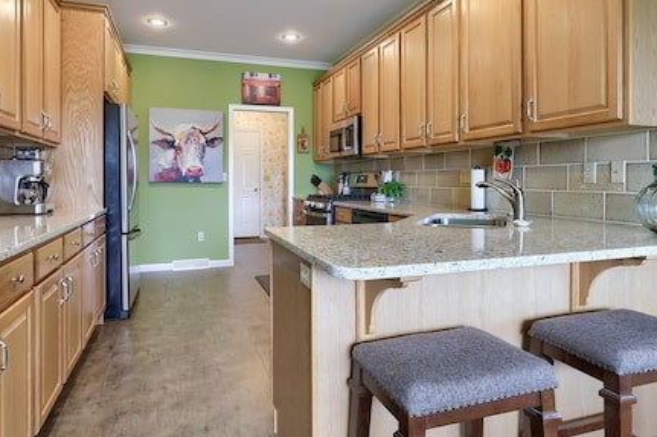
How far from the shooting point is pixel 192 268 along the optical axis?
4.61 m

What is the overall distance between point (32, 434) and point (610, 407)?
1.95 m

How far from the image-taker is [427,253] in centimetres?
115

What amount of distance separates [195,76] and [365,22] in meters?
2.08

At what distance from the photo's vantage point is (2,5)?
5.30 ft

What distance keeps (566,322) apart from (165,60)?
4.47 meters

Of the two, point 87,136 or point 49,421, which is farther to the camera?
point 87,136

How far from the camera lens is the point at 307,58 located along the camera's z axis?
479 centimetres

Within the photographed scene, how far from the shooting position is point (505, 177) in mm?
2676

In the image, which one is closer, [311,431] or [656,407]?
[311,431]

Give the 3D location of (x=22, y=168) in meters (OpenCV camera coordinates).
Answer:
(-1.83, -0.30, 2.10)

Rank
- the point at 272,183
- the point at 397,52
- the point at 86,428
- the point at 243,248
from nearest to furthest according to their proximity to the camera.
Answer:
the point at 86,428
the point at 397,52
the point at 243,248
the point at 272,183

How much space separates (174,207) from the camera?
176 inches

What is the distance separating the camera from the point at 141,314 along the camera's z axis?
311 centimetres

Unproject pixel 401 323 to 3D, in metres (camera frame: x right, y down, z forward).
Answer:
(0.23, 0.34, 1.35)

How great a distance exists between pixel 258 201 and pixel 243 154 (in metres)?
0.94

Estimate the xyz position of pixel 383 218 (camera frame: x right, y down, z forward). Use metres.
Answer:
(0.40, -0.01, 3.09)

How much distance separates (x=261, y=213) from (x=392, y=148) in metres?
4.40

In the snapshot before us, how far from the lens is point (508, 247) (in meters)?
1.29

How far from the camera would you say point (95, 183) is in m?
2.76

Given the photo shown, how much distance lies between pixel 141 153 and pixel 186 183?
24.6 inches

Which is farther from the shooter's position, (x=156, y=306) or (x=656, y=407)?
(x=156, y=306)

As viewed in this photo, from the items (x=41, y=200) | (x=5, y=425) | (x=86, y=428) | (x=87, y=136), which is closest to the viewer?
(x=5, y=425)
